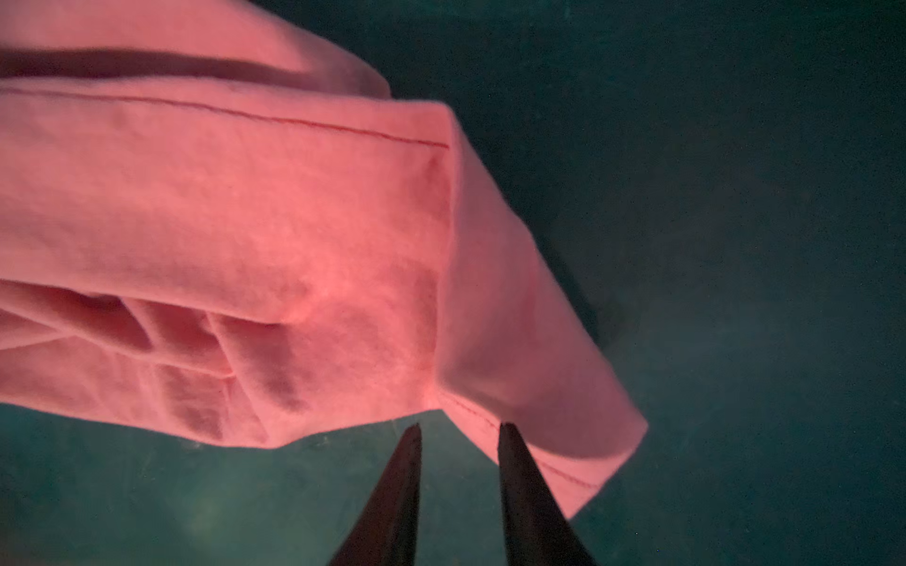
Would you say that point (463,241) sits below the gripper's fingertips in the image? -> No.
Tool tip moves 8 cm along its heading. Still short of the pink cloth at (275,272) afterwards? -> no
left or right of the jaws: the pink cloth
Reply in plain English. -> My answer: left.
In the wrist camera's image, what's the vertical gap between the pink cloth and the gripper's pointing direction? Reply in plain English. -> Should be 3.8 cm up.
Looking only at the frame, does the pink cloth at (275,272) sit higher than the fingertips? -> Yes.
